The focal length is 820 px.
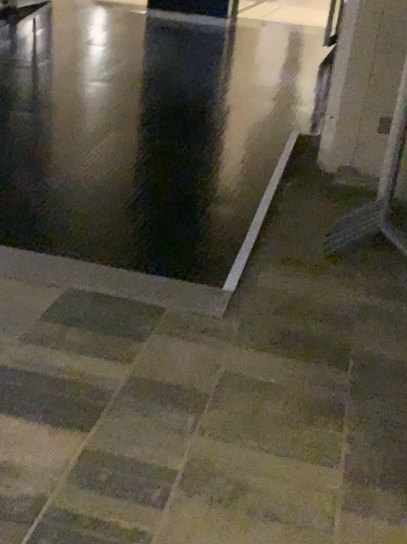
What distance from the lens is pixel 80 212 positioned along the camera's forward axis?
4.24 metres

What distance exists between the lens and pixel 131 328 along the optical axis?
321 centimetres

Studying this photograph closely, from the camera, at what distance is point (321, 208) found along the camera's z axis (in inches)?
187

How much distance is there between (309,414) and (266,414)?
15 cm

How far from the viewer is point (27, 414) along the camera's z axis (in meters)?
2.59

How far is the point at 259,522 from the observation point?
2268 mm

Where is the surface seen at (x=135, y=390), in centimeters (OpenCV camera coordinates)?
(-23, 40, 280)

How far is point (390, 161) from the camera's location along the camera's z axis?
4286 millimetres

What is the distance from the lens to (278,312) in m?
3.50

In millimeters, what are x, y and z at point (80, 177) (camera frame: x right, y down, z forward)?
(-695, -535, 4620)

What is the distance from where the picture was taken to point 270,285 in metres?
3.74

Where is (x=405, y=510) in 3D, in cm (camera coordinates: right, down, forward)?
(57, 67, 240)

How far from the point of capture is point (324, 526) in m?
2.29
